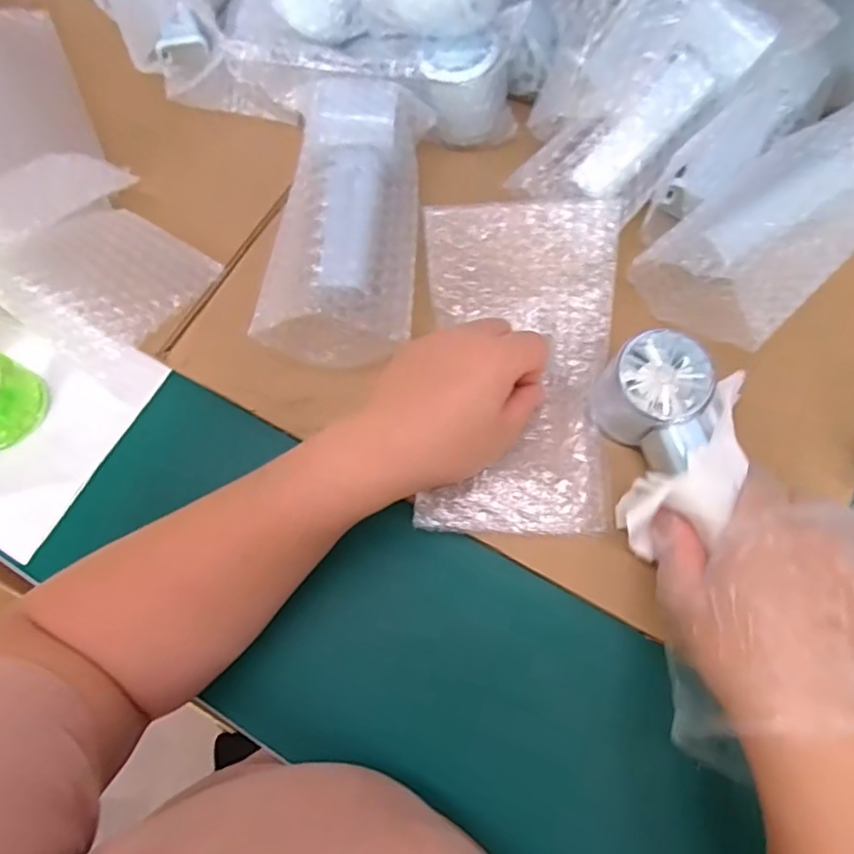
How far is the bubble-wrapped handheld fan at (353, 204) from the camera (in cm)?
39.1
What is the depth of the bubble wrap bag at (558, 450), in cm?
35.5
